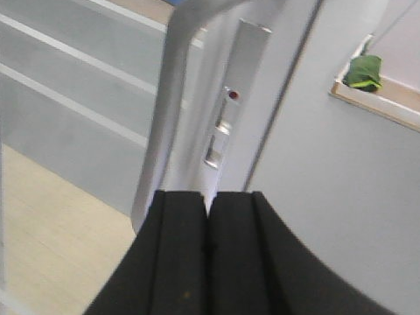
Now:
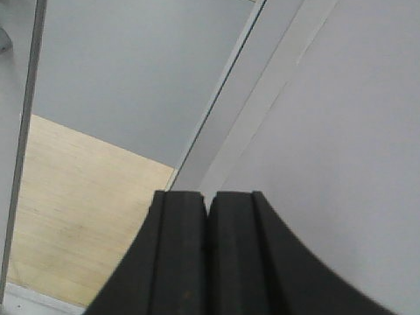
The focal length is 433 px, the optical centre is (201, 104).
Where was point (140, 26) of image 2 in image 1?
[301, 161]
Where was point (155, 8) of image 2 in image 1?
[316, 141]
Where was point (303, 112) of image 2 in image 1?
out of view
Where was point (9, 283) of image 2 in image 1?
out of view
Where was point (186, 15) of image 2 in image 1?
[350, 149]
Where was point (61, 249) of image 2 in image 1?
out of view
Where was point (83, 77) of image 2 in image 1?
hidden
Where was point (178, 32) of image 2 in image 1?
[342, 169]
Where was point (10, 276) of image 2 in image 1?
out of view
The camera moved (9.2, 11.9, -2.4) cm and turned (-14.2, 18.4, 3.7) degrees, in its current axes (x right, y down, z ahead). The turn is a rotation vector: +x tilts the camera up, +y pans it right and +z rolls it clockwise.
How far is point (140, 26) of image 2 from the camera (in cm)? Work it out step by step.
In image 1: (301, 161)
Lens distortion: small
Corrected for the turn = (301, 161) rotated by (14.2, -18.4, -3.7) degrees = (159, 50)
Parallax in y = 50 − 26 = 24 px
Pixels from centre = 50 − 104 = -54 px
Depth = (focal length × move down − pixels from centre × move ahead) ÷ parallax = (433 × 11.9 − (-54) × (-2.4)) ÷ 24 = (5152.7 − 129.6) ÷ 24 = 5023.1 ÷ 24 = 209.3 cm
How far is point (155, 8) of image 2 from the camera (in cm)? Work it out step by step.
In image 1: (316, 141)
Lens distortion: small
Corrected for the turn = (316, 141) rotated by (14.2, -18.4, -3.7) degrees = (173, 30)
Parallax in y = 30 − 8 = 22 px
Pixels from centre = 30 − 104 = -74 px
Depth = (focal length × move down − pixels from centre × move ahead) ÷ parallax = (433 × 11.9 − (-74) × (-2.4)) ÷ 22 = (5152.7 − 177.6) ÷ 22 = 4975.1 ÷ 22 = 226.1 cm
